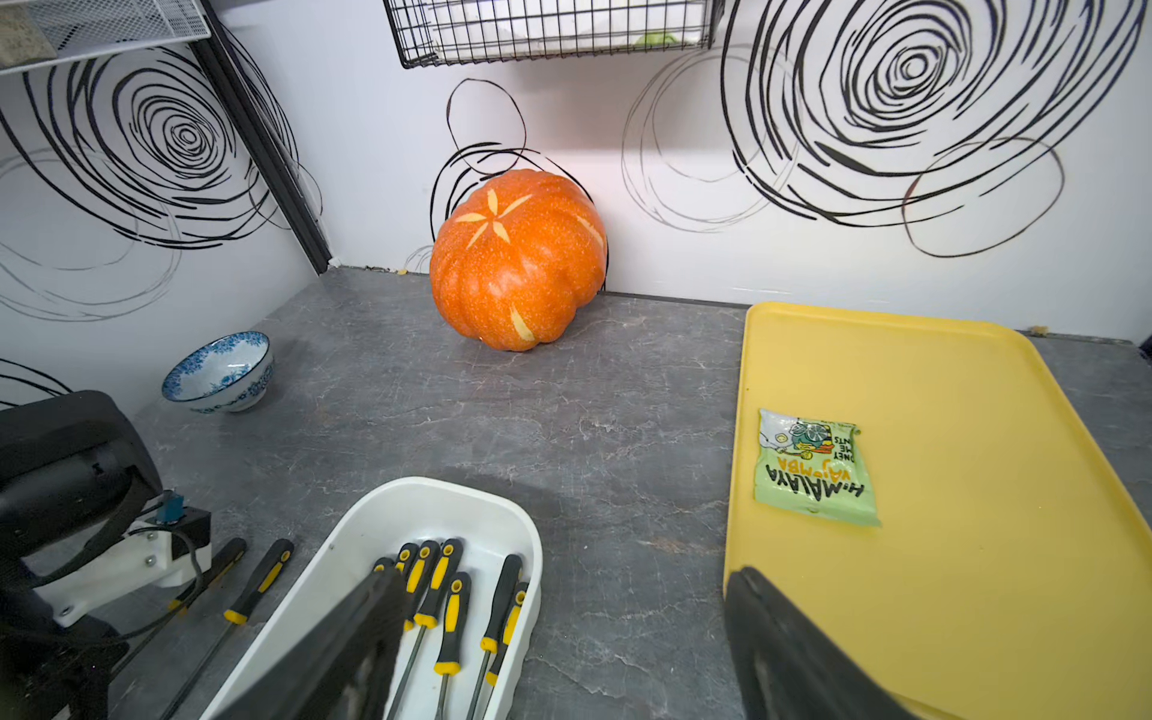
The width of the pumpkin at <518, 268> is 8 in.
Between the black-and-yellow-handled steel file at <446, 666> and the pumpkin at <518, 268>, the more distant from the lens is the pumpkin.
